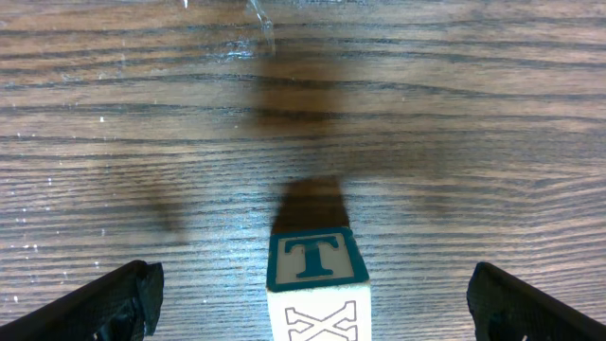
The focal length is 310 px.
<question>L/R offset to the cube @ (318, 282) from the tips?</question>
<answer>Right 5 mm.</answer>
